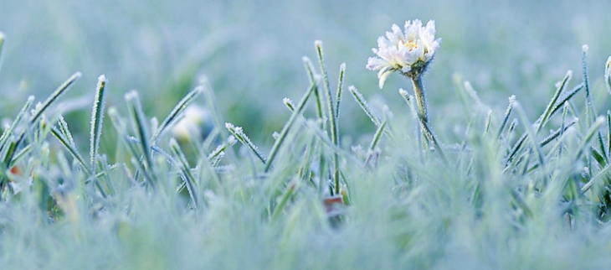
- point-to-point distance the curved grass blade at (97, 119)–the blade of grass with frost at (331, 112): 2.5 inches
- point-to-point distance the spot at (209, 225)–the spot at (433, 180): 2.3 inches
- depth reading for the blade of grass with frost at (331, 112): 10.9 inches
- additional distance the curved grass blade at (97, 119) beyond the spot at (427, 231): 1.5 inches
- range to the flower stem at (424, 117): 11.2 inches
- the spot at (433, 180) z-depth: 10.1 inches
